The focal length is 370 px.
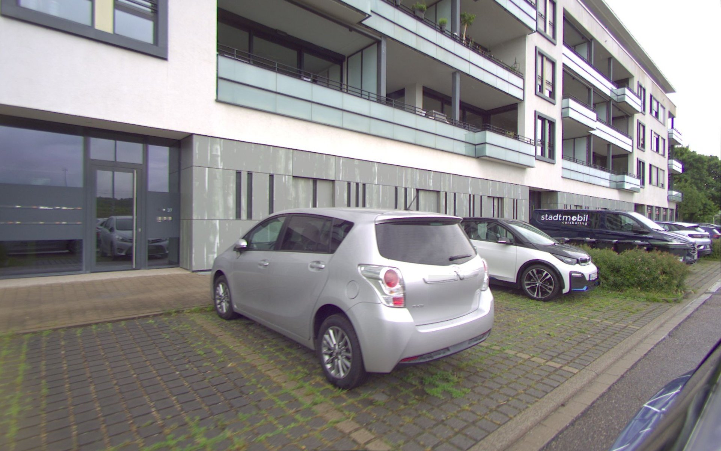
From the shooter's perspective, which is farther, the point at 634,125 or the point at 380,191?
the point at 634,125

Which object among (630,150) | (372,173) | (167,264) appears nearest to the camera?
(167,264)

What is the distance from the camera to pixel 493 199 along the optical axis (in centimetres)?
1834

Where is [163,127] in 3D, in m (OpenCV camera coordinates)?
(-4.42, -2.07, 8.57)

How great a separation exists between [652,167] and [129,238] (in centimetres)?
4675

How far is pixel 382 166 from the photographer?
1316 cm

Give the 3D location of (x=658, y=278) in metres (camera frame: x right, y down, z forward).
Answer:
(6.32, 1.15, 7.77)

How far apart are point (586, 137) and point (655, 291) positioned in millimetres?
24543

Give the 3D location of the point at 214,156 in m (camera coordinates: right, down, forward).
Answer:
(-3.55, -1.56, 9.36)

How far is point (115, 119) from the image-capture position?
7.96m

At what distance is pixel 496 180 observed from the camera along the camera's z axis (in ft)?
59.7

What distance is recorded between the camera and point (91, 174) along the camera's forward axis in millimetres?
8559

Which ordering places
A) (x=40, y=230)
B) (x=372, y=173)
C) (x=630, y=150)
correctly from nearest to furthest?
(x=40, y=230)
(x=372, y=173)
(x=630, y=150)

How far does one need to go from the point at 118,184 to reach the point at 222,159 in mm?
2450

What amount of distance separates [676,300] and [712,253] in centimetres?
1284

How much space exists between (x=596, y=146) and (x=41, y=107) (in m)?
37.4

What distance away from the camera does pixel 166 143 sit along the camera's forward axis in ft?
32.6

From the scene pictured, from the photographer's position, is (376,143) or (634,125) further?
(634,125)

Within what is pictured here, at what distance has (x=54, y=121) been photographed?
25.9 feet

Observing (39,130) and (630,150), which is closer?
(39,130)

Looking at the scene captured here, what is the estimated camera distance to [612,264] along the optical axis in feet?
27.4

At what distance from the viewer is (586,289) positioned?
7.00m

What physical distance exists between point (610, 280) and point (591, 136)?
78.3 ft
